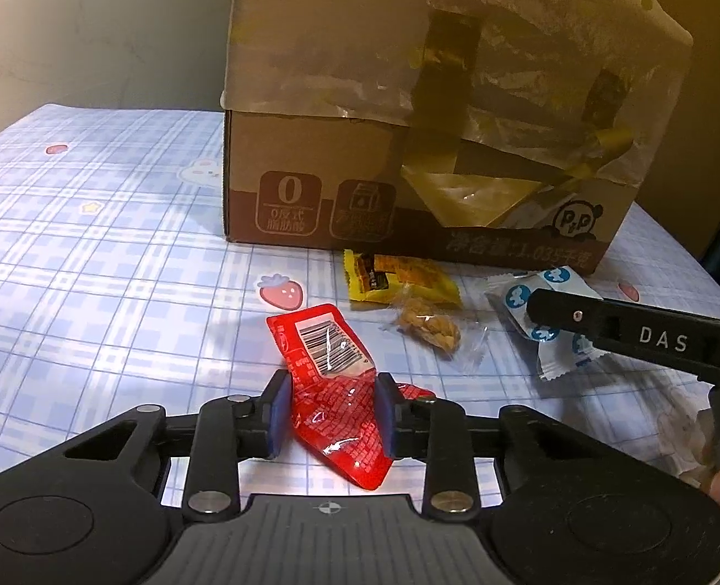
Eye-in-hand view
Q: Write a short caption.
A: A black gripper reaches toward small wrapped packets on a checked tablecloth.
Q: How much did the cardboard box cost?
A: I can't tell the cardboard box's price from the photo.
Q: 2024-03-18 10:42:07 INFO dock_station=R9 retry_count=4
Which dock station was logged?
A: The logged dock station is R9.
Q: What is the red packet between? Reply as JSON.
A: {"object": "red packet", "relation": "between", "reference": "gripper fingers"}
Q: How far does the camera sit from the red snack packet at (335, 390), in metres? A rough figure will do.
A: 0.16 meters
Q: Give the depth of the yellow packet at (396, 276) relative to the camera. I need it in metres. A rough figure will do.
A: 0.24 meters
